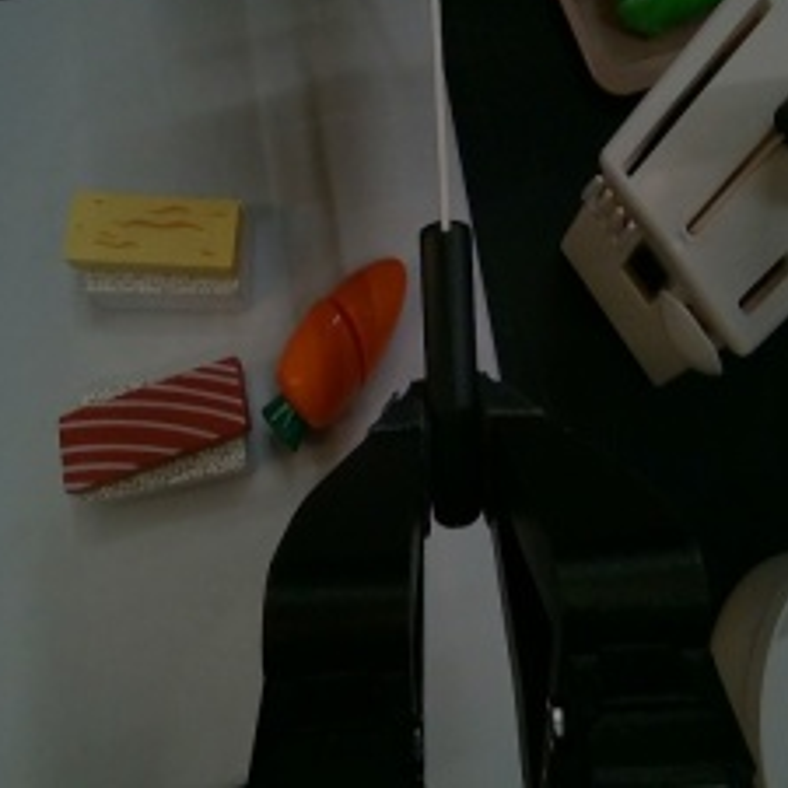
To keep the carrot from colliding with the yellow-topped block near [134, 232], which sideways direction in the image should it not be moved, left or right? Left.
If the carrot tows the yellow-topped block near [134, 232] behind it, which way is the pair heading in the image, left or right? Right.
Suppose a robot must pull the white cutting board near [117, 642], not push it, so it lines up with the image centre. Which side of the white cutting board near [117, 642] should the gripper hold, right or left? Right.
